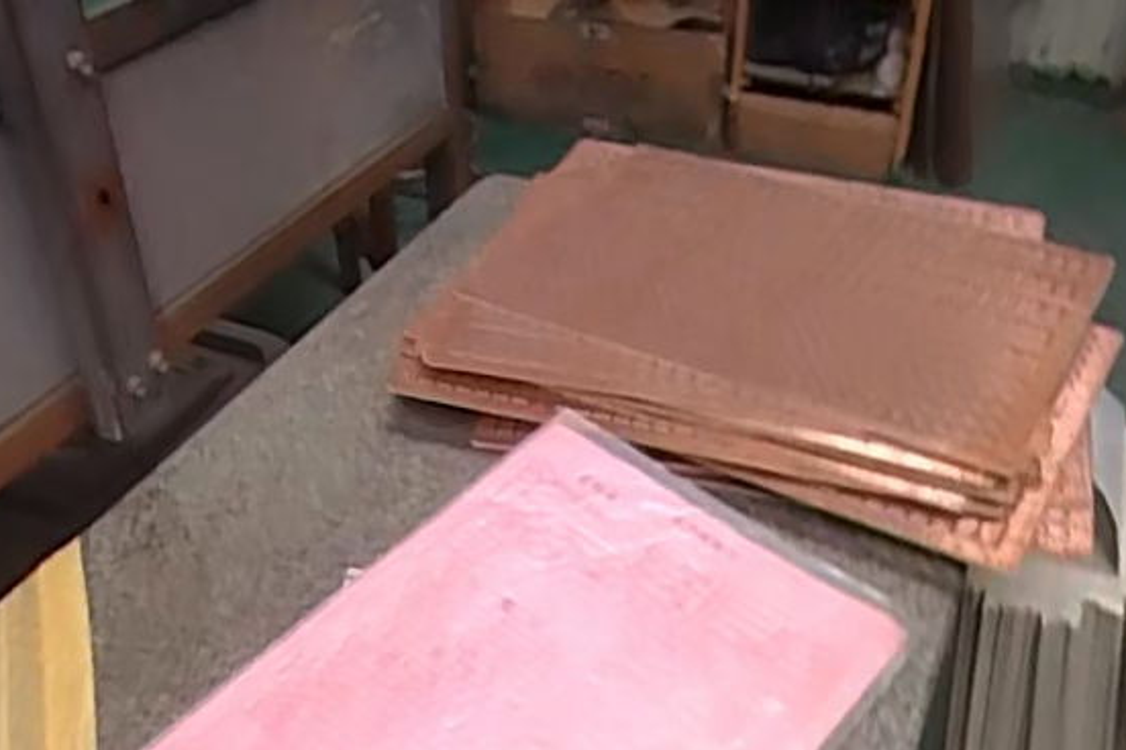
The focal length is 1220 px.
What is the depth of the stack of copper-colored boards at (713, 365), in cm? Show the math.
Endpoints: (403, 337), (1094, 506)
Real size: about 42.2 cm
Size in pixels = sqrt((1094 - 403)^2 + (506 - 337)^2) = 711 px
Distance from the camera = focal length * real size / size in pixels = 1220 * 42.2 / 711 = 72.4 cm
